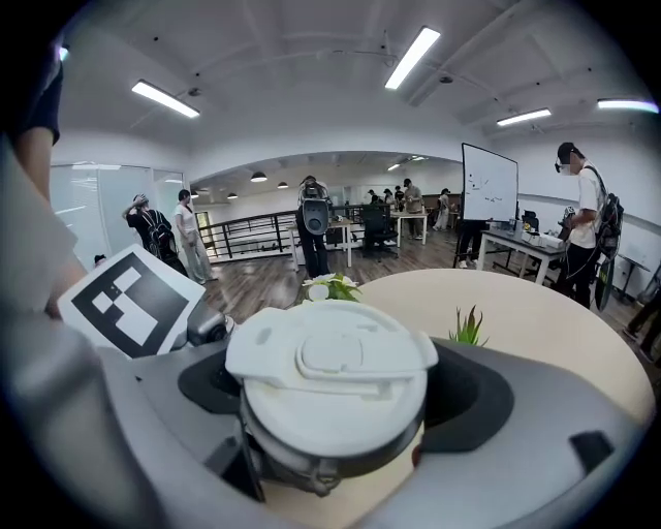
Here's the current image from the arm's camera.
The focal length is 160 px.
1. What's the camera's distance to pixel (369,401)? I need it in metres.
About 0.05 m
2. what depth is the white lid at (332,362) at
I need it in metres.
About 0.06 m
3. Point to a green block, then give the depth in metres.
I can't spot any green block.
